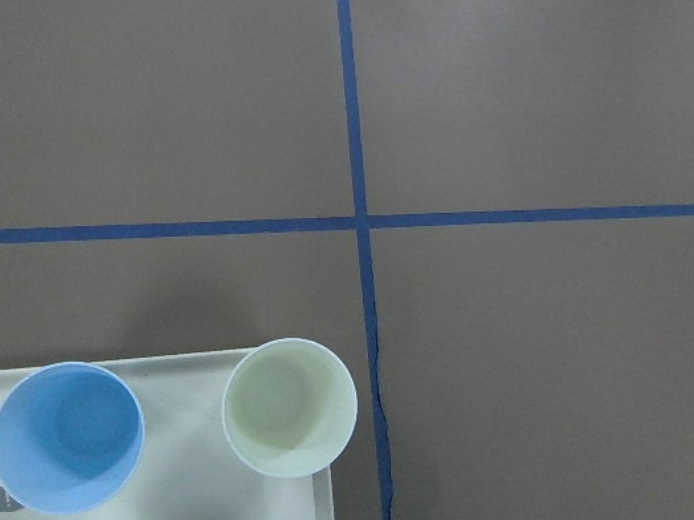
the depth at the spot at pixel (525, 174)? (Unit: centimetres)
~50.0 cm
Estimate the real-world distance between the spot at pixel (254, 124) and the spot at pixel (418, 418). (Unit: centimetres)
~24.6 cm
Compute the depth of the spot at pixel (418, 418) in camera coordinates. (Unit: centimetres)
~45.1 cm
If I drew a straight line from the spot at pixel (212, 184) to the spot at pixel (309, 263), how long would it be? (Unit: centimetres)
~9.1 cm
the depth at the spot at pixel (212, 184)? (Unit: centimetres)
~44.1 cm
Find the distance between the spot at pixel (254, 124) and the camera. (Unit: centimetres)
~45.4 cm
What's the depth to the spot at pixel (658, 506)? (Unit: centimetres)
~48.4 cm
